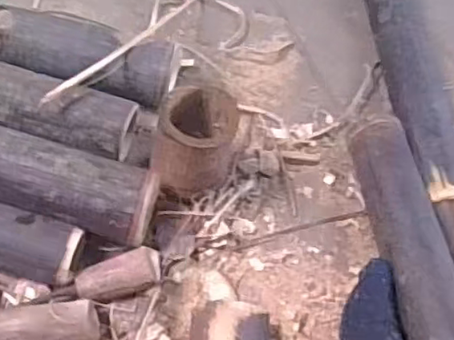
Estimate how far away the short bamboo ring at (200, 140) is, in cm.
70.8
